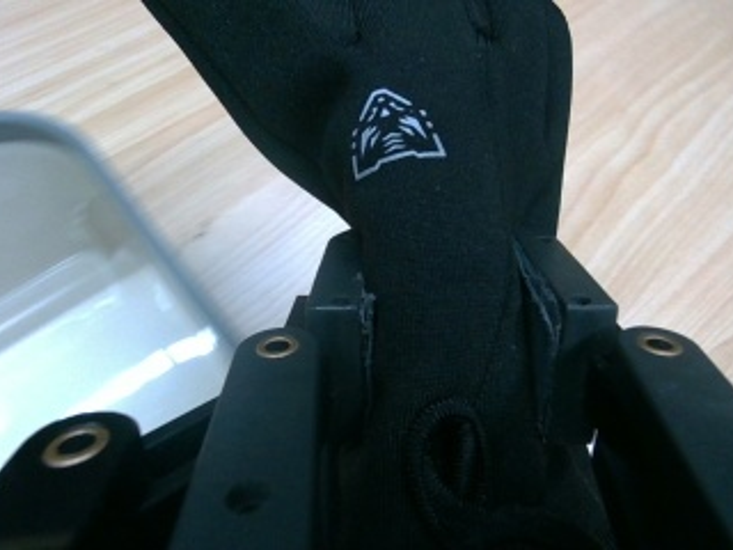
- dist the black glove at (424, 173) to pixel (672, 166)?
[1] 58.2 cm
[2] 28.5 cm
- [2]
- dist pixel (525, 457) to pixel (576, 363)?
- 1.8 cm
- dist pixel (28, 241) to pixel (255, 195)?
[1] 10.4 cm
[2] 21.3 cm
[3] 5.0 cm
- [1]
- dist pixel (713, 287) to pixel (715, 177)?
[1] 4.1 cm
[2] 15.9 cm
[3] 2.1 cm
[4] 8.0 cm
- [4]
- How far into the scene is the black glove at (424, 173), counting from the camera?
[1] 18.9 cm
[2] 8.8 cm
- [2]
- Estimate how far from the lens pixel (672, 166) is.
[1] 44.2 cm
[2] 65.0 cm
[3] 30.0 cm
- [3]
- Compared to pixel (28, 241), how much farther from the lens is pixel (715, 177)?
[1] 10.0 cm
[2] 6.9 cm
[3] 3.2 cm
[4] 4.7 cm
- [2]
